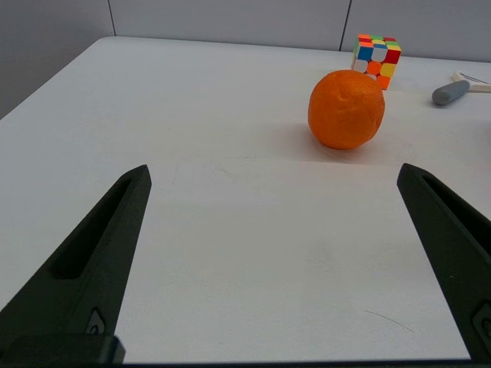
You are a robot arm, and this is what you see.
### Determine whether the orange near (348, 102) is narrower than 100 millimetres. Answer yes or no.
yes

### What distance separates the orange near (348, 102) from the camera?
11.9 inches

